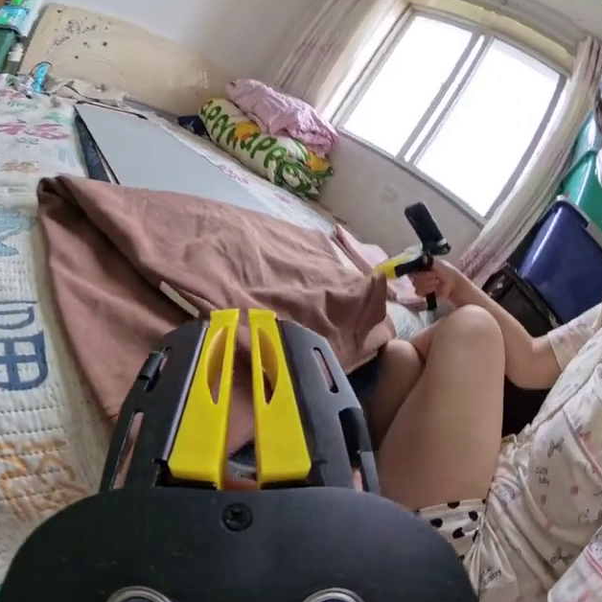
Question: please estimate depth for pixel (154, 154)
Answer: 68.4 centimetres.

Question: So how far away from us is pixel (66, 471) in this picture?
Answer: 11.7 centimetres.

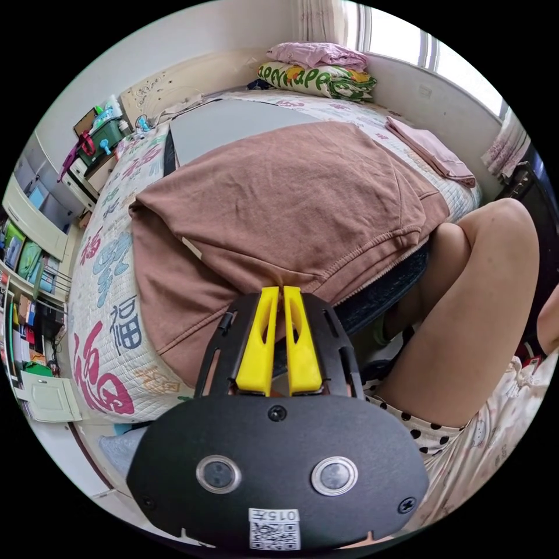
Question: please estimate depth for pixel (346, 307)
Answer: 21.7 centimetres.

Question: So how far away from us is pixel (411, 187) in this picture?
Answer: 25.5 centimetres.

